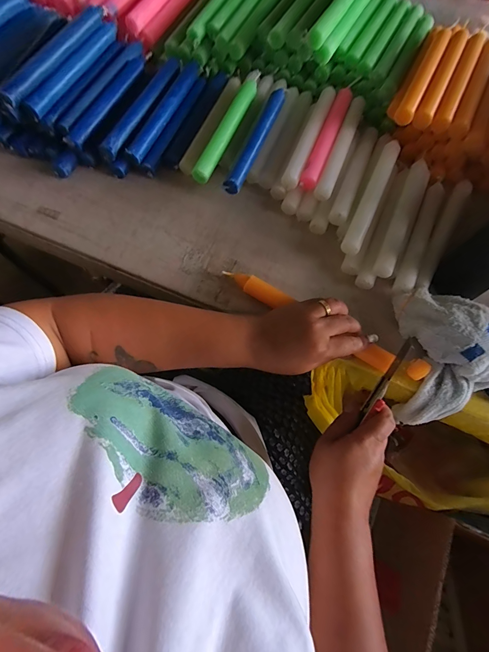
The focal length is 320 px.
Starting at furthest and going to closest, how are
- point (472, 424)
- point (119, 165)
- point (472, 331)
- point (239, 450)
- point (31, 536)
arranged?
point (119, 165) → point (472, 424) → point (472, 331) → point (239, 450) → point (31, 536)

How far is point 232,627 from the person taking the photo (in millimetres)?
166

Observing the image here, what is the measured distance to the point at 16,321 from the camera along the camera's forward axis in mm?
263

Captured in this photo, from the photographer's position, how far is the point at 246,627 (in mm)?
168

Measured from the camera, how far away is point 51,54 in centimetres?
41.3

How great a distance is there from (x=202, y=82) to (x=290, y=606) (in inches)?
24.86

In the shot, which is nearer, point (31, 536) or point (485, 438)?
point (31, 536)

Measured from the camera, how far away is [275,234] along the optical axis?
1.383 ft

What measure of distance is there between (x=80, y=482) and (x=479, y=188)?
0.582 meters

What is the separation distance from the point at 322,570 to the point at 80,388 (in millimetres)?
257

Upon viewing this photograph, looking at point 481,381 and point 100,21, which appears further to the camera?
point 100,21

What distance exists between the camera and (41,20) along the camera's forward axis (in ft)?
1.526

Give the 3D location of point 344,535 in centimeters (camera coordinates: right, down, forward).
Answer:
(9.0, 19.0, 28.6)

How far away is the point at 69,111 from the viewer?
423 millimetres

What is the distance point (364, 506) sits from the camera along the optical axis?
30.2 centimetres

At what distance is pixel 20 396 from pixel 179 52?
21.59 inches

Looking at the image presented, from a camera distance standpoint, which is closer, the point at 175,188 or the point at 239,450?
the point at 239,450

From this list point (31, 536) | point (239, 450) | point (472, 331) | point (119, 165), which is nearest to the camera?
point (31, 536)

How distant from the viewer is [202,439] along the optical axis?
9.94 inches

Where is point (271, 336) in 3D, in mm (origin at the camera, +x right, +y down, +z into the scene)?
(27, 10, 319)

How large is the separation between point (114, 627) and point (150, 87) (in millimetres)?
578

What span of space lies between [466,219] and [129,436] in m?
0.486

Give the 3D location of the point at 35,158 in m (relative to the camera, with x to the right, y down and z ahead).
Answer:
(-0.291, -0.233, 0.439)
